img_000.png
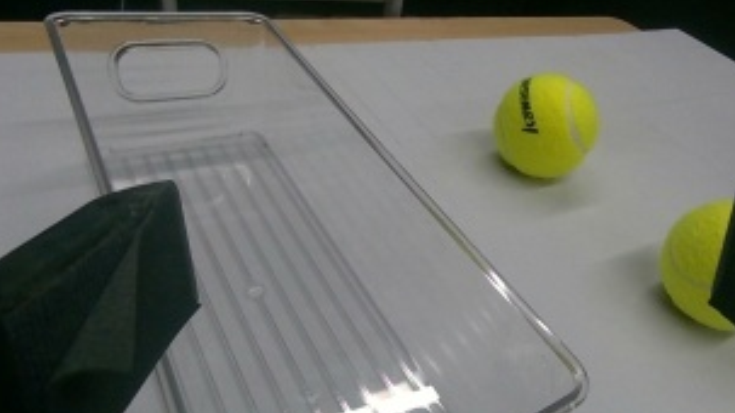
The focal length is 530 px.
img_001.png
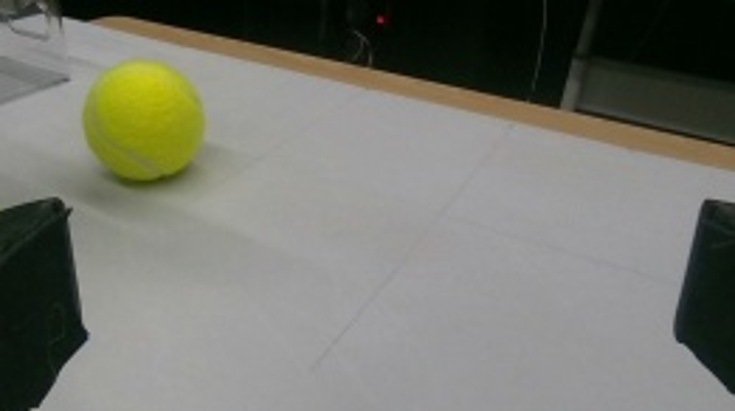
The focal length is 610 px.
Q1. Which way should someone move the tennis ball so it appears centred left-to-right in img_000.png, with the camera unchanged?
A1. Left.

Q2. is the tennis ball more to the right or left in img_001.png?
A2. Left.

